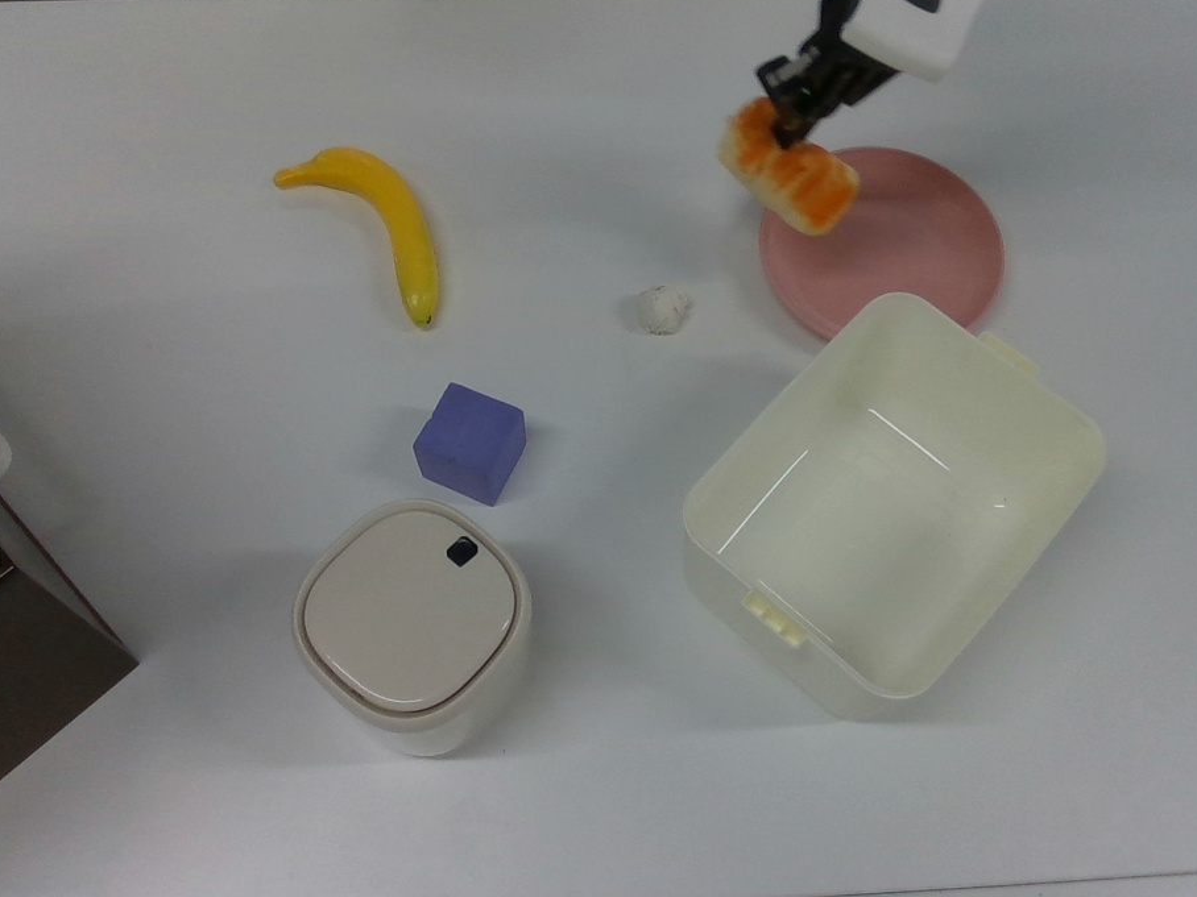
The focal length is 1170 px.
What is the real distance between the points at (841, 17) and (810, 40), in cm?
3.4
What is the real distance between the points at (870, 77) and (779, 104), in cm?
6.6
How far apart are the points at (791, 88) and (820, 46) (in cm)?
3.6
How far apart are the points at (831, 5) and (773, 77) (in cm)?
5.8
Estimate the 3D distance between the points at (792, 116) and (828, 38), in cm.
7.7
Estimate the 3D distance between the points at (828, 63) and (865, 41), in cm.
10.0
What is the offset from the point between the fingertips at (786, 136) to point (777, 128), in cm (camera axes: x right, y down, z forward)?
-0.9, -0.2, -1.5
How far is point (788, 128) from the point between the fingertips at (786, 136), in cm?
2.9
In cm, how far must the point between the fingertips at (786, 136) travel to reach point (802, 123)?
4.2
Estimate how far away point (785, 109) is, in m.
0.792
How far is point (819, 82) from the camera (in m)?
0.778
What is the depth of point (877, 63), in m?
0.738
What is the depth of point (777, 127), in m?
0.856
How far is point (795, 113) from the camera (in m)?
0.806
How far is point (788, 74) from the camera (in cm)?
76.5
